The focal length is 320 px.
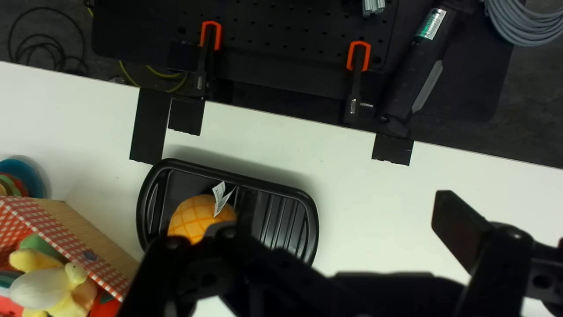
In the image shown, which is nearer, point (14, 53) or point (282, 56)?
point (282, 56)

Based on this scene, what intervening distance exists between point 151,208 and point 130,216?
55mm

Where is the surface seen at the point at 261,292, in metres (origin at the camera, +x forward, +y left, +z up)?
(0.095, 0.006, -0.039)

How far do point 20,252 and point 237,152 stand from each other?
11.23 inches

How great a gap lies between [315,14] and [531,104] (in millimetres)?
1005

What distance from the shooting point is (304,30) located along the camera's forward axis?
1.463 ft

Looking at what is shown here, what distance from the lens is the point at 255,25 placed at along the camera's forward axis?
455 mm

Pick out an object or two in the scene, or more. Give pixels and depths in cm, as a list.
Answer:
- pineapple (198, 215): 40.0 cm

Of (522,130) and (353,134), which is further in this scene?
(522,130)

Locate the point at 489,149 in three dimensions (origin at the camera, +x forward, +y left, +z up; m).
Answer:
(1.106, -0.708, 0.035)

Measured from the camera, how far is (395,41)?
427 mm

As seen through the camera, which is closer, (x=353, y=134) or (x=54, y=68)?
(x=353, y=134)

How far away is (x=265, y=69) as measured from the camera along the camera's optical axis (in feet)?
1.53

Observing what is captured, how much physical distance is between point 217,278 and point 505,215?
17.65 inches

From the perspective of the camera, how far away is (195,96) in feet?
1.53

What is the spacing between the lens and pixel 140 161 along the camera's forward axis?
1.592 feet

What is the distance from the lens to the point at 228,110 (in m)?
0.46

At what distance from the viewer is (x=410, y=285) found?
0.09 metres
